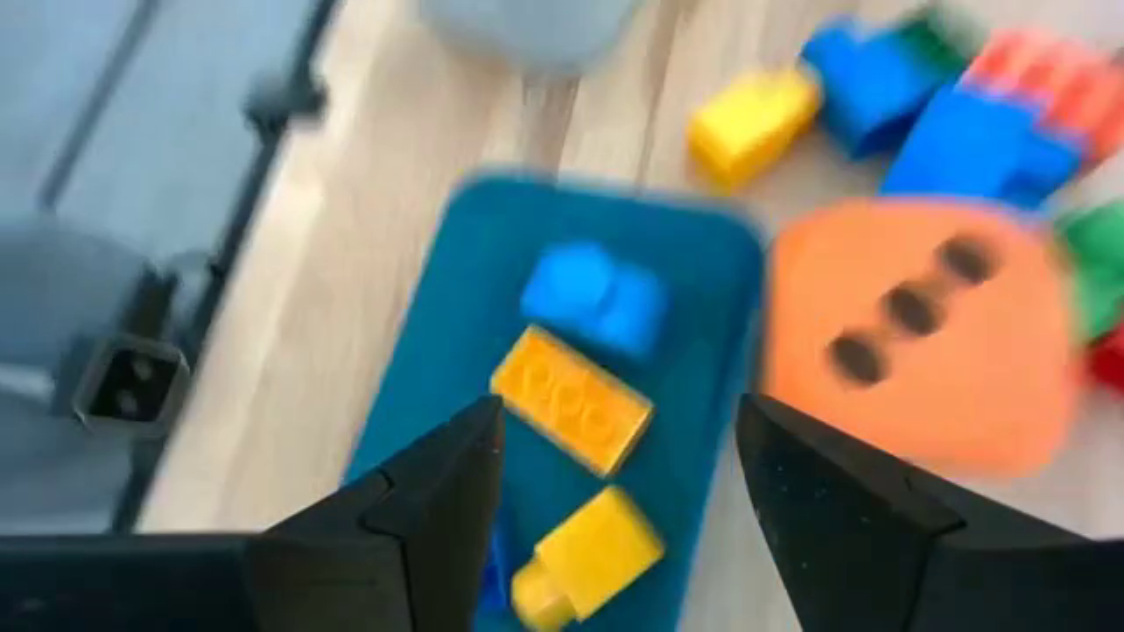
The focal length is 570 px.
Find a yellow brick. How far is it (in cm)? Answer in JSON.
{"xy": [589, 553], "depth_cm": 20.1}
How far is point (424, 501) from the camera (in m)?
0.06
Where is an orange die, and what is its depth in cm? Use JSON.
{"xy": [914, 343], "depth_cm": 16.1}
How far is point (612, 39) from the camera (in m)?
0.31
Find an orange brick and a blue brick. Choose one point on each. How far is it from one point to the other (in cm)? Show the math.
Orange brick: at (569, 399), depth ~ 23.5 cm
Blue brick: at (594, 294), depth ~ 21.5 cm
Gap across the image ~ 4.4 cm
Depth gap = 23.5 - 21.5 = 2.0 cm
Straight-line distance = sqrt(gap across the image**2 + depth gap**2) = sqrt(4.4**2 + 2.0**2) = 4.8 cm
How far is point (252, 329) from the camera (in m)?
0.32
